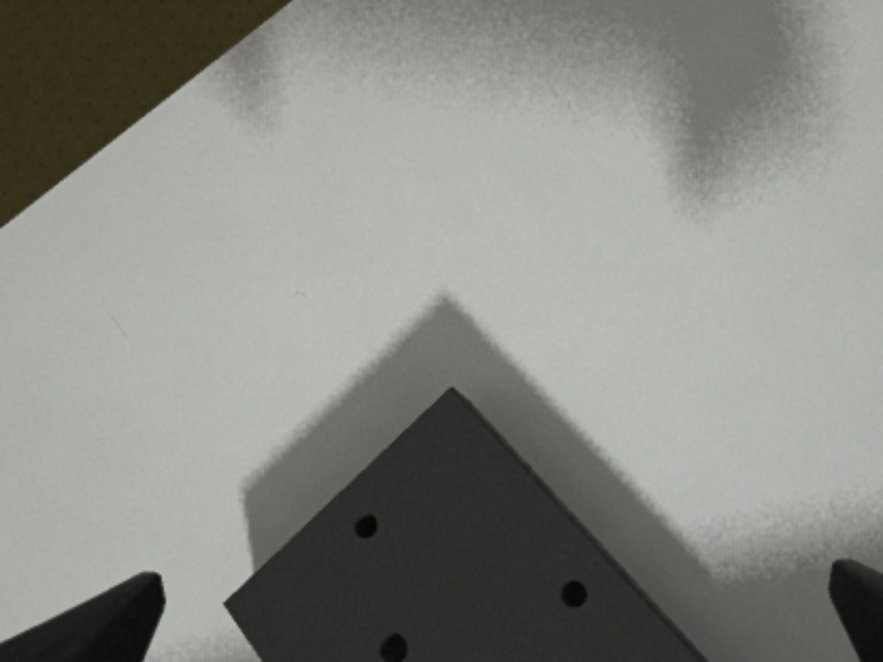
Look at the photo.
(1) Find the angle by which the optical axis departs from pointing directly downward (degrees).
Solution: 24 deg
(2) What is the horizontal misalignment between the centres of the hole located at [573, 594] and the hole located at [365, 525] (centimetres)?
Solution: 4 centimeters
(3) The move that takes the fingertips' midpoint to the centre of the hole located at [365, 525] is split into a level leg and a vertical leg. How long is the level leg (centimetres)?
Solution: 3 centimeters
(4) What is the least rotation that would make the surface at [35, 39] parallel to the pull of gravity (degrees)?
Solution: 90 deg
